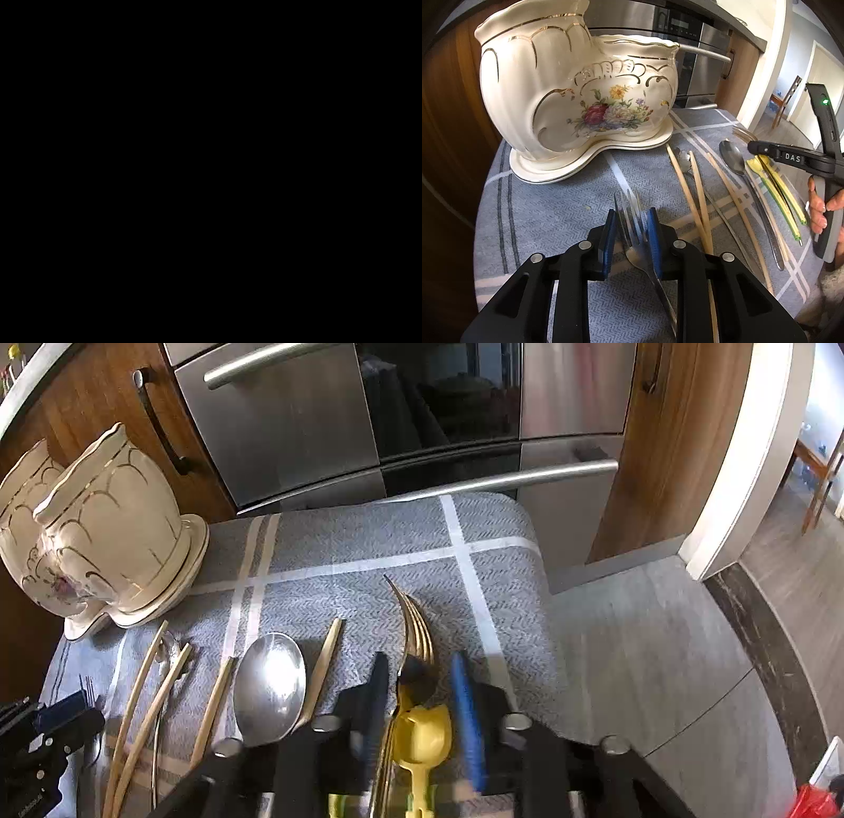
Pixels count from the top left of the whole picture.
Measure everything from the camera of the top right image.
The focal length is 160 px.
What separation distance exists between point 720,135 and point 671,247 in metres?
0.212

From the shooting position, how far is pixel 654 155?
180 mm

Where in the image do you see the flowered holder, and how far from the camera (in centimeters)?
(580, 97), 9.2 centimeters

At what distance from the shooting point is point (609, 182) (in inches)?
5.94

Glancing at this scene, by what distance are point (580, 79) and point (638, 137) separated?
0.081 meters

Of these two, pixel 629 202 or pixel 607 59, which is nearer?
pixel 607 59

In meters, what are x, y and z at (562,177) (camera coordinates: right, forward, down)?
(-0.059, 0.126, 0.003)

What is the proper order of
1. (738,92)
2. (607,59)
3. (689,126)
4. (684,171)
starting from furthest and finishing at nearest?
(738,92) → (689,126) → (684,171) → (607,59)

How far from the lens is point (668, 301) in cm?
8.8

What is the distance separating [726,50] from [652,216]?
2.271 feet

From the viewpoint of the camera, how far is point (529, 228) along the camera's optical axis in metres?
0.113

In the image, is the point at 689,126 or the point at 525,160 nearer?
the point at 525,160

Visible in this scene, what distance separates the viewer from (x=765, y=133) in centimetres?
133.3

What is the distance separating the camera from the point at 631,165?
0.545 ft

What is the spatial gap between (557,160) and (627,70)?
8.8cm

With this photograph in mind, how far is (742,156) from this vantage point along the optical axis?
184 millimetres

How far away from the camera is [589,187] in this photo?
0.146 metres

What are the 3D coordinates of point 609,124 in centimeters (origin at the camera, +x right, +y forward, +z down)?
(-2.0, 12.9, -4.1)
